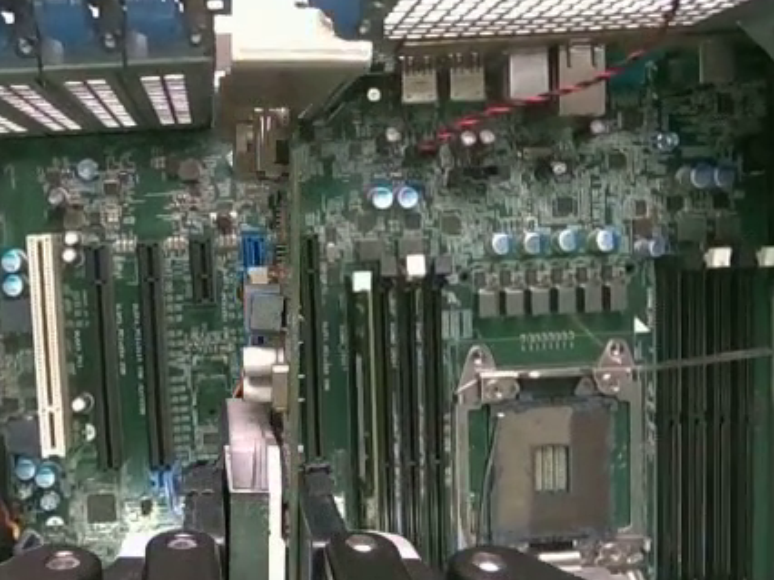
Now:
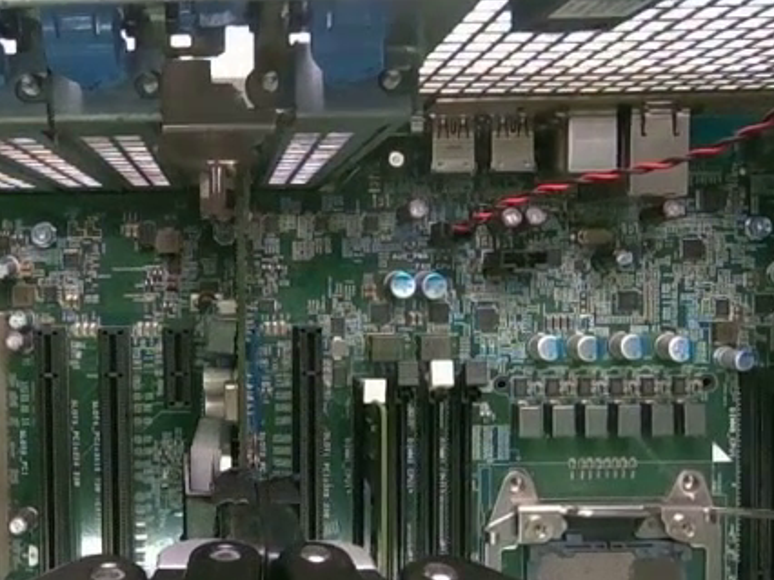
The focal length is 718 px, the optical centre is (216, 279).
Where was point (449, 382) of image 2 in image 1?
[422, 273]
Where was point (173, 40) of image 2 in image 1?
[209, 4]
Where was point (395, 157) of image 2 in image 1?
[373, 93]
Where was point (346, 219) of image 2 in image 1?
[334, 146]
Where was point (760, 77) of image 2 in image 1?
[652, 17]
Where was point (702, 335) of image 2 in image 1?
[624, 230]
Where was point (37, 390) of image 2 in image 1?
[88, 295]
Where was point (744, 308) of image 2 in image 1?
[657, 206]
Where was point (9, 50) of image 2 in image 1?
[95, 14]
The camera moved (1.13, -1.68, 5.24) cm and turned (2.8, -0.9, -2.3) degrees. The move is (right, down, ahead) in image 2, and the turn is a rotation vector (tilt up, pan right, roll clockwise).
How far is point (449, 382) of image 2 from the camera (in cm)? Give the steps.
In image 1: (422, 273)
Lens distortion: small
Corrected for the turn = (422, 273) rotated by (-2.8, 0.9, 2.3) degrees = (434, 317)
Parallax in y = 317 - 382 = -65 px
Pixels from centre = 317 - 279 = 38 px
Depth = (focal length · move down - pixels from centre · move ahead) / parallax = (718 · (-1.68) - 38 · 5.24) / (-65) = (-1206.24 - 199.12) / (-65) = -1405.36 / (-65) = 21.6 cm
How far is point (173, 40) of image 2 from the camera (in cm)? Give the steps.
In image 1: (209, 4)
Lens distortion: small
Corrected for the turn = (209, 4) rotated by (-2.8, 0.9, 2.3) degrees = (230, 44)
Parallax in x = 230 - 173 = 57 px
Pixels from centre = 230 - 216 = 14 px
Depth = (focal length · move right - pixels from centre · move ahead) / parallax = (718 · 1.13 - 14 · 5.24) / 57 = (811.34 - 73.36) / 57 = 737.98 / 57 = 12.9 cm
